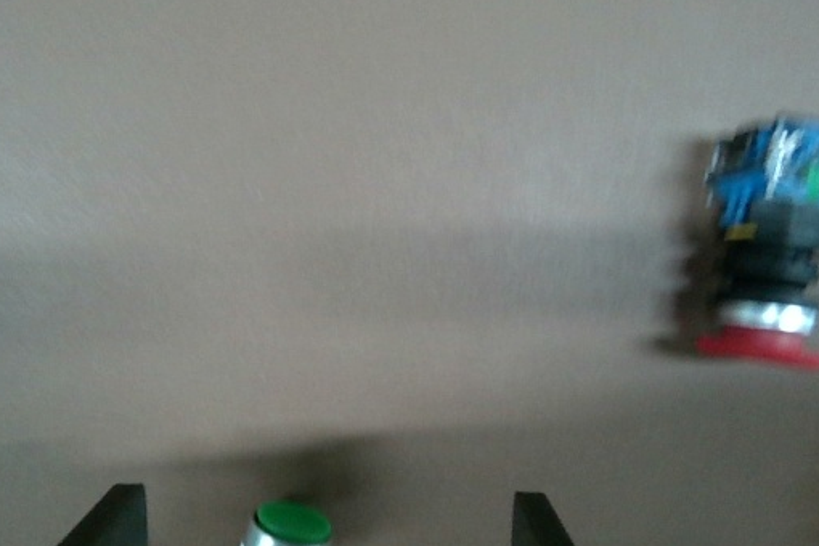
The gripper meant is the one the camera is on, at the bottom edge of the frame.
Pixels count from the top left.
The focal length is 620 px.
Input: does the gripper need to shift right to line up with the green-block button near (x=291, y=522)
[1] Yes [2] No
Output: 2
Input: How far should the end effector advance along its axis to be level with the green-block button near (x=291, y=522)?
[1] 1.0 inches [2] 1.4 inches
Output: 1
